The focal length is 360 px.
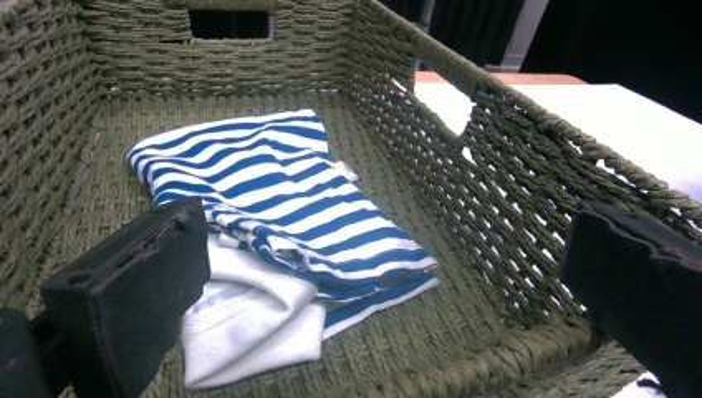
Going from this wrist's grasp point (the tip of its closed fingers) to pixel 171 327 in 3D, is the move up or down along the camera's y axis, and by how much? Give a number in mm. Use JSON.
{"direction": "down", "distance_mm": 19}

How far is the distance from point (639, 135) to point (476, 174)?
41.3 cm

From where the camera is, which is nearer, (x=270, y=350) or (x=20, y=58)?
(x=270, y=350)

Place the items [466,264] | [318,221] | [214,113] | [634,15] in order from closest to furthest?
[318,221], [466,264], [214,113], [634,15]

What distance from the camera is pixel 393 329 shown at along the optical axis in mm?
199

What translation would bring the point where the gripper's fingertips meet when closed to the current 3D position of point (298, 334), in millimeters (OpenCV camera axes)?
(-34, 56, 55)

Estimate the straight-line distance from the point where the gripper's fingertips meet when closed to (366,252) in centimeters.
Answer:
8.6

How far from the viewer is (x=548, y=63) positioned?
1.48m

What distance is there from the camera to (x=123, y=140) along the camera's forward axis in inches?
12.01

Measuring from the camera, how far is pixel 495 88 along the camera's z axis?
0.658 ft

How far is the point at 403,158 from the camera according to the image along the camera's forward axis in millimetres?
314

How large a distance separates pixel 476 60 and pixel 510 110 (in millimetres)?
2679

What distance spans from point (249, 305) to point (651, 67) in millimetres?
1529

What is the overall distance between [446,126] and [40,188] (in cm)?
25.0

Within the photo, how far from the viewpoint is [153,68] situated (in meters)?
0.34

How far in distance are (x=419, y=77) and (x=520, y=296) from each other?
18.70 inches

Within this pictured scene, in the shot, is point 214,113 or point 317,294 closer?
point 317,294

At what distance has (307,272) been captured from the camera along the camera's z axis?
0.510 ft

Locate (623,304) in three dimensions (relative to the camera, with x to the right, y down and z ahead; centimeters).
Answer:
(5.5, 2.1, 7.2)

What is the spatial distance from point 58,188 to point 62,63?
0.314 feet

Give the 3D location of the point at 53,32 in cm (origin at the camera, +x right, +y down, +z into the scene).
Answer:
(-20.4, -11.5, 24.5)

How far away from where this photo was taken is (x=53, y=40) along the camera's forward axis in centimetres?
24.4

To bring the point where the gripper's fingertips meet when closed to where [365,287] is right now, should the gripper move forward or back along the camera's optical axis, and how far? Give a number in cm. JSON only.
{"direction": "forward", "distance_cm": 6.9}

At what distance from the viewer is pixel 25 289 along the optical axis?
0.575ft

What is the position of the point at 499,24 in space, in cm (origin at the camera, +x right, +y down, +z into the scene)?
(100.8, -119.1, 242.6)

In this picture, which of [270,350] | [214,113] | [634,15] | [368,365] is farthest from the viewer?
[634,15]

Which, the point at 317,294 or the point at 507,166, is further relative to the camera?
the point at 507,166
